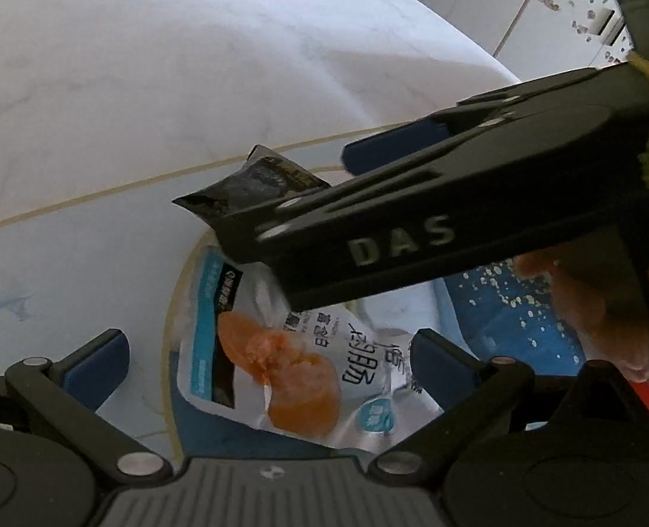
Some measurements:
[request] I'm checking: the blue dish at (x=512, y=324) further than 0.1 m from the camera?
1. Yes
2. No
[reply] 1.
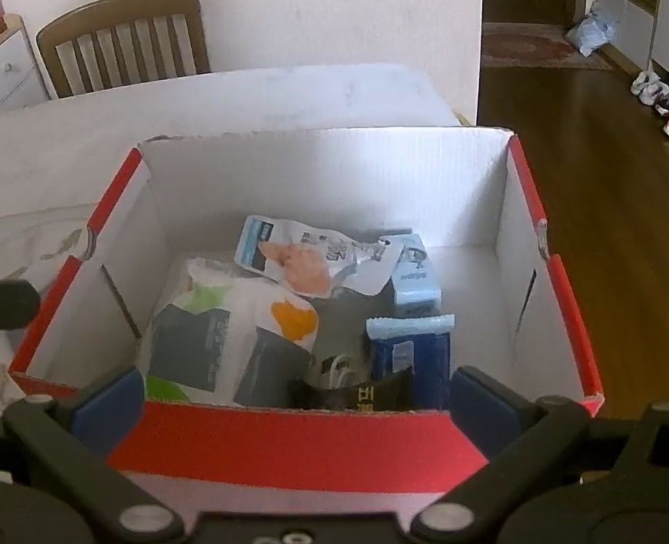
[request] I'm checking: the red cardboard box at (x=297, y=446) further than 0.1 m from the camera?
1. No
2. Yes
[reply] 2.
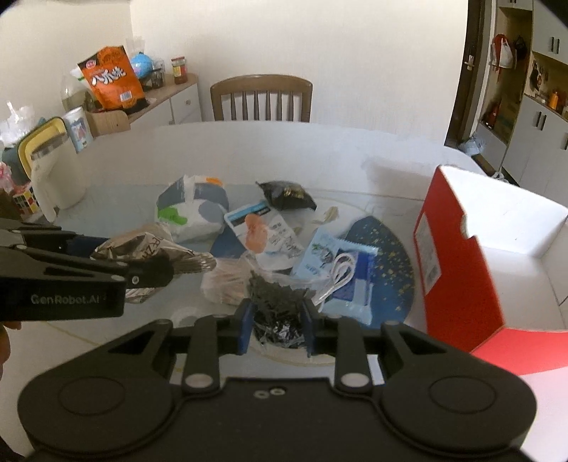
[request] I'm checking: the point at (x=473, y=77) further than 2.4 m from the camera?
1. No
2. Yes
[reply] 1.
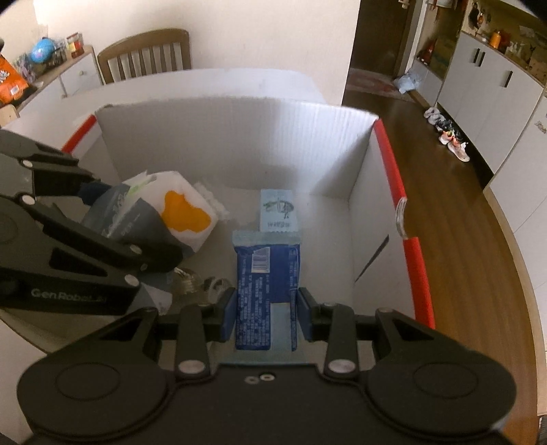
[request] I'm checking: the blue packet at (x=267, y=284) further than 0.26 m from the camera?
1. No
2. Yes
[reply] 1.
